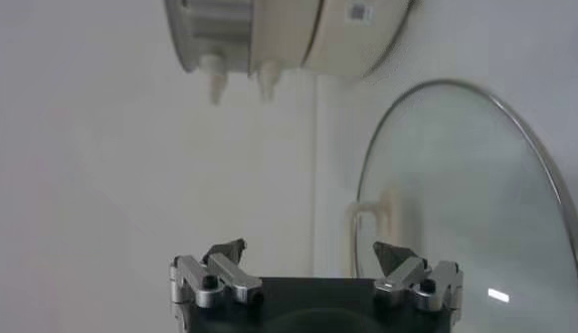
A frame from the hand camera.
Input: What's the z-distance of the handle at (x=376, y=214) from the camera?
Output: Approximately 15.7 inches.
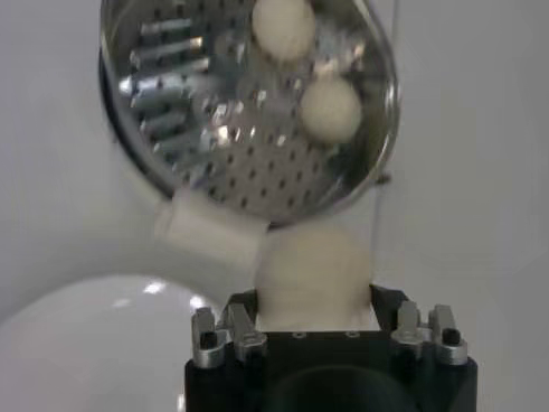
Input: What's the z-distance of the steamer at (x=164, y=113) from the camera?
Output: Approximately 14.3 inches.
